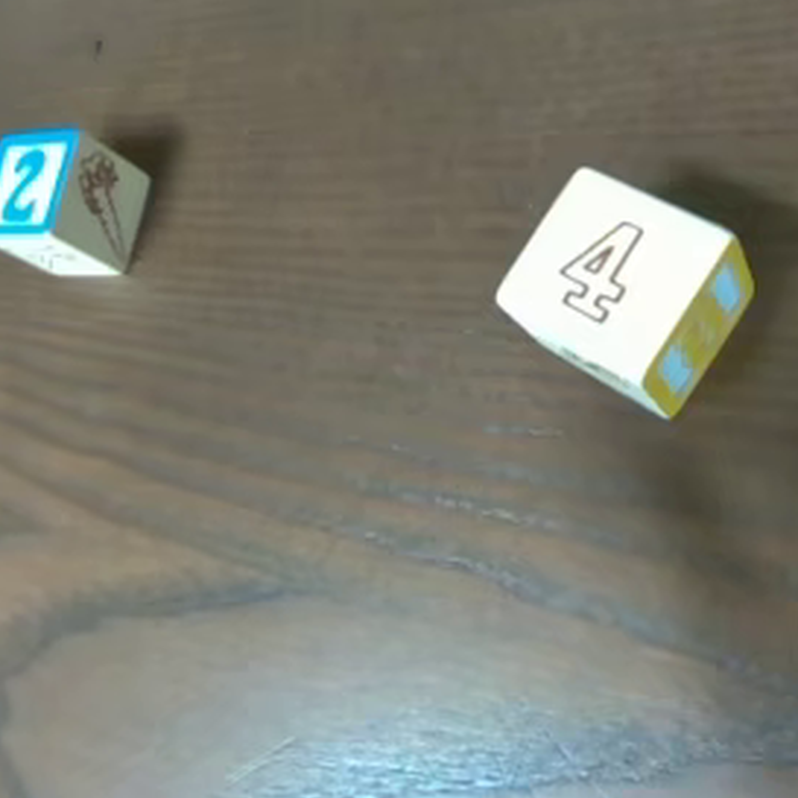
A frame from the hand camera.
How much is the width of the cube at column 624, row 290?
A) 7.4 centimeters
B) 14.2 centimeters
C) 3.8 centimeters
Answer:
C
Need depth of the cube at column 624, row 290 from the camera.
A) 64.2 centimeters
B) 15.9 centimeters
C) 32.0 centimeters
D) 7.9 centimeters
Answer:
B
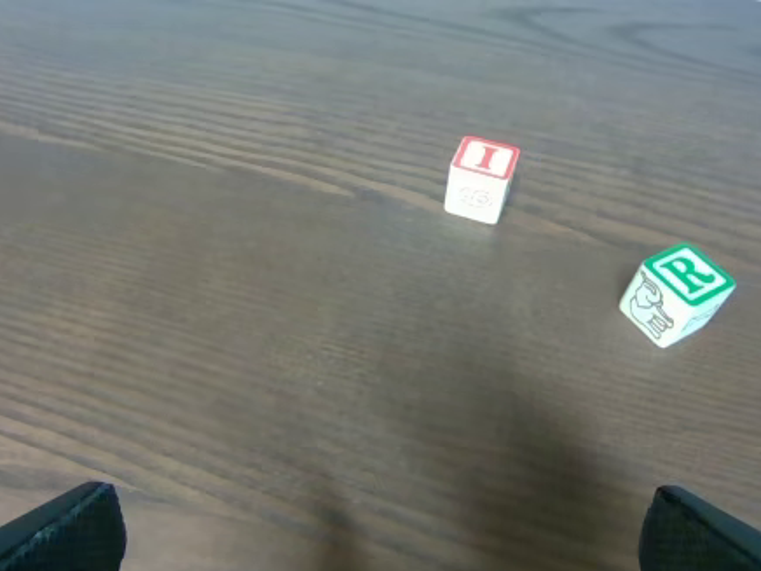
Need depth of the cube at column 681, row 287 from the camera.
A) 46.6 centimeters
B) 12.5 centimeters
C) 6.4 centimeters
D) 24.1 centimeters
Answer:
D
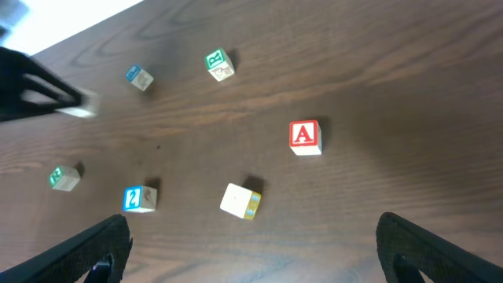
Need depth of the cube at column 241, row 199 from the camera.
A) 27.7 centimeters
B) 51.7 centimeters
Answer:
A
